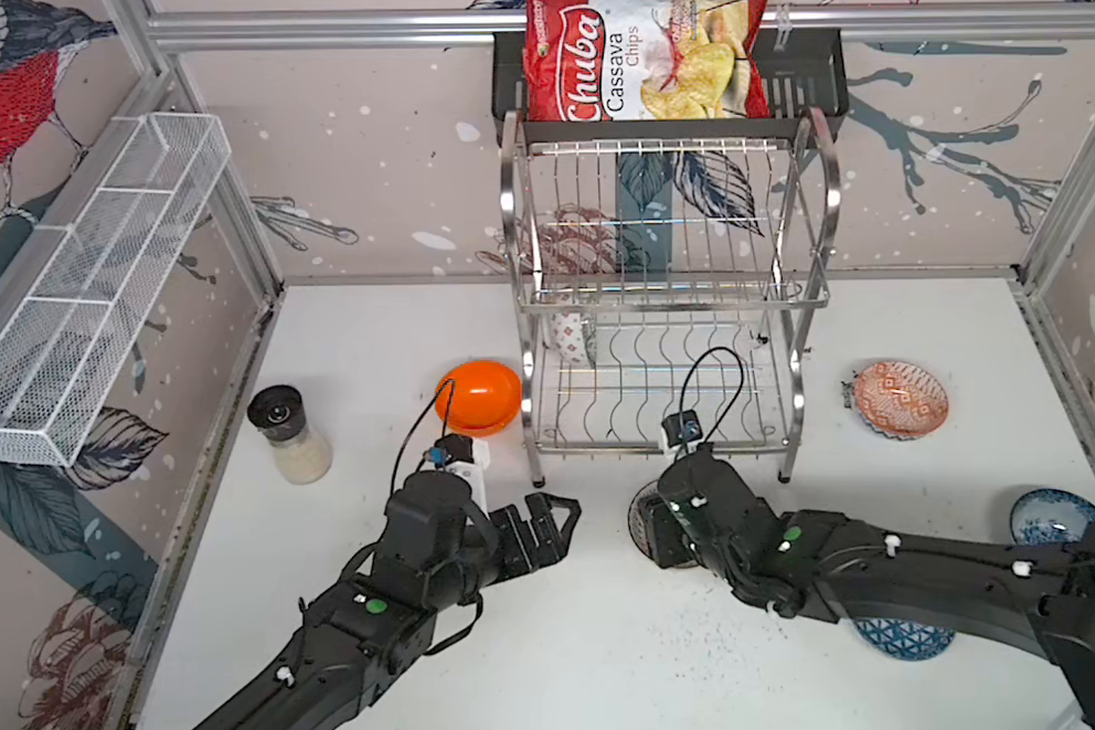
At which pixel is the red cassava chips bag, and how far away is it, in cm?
(592, 54), 90.4 cm
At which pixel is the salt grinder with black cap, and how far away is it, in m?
(279, 416), 0.942 m
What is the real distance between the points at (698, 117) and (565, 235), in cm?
38.2
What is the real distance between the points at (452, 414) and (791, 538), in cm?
51.9
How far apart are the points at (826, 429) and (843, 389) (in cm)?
6.7
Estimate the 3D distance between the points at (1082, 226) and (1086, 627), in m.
0.911
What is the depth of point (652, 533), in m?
0.781
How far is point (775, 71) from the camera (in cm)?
97.7
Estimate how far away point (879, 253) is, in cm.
128.5
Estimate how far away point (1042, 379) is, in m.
1.133
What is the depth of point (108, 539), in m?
0.895
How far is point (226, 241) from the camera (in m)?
1.192
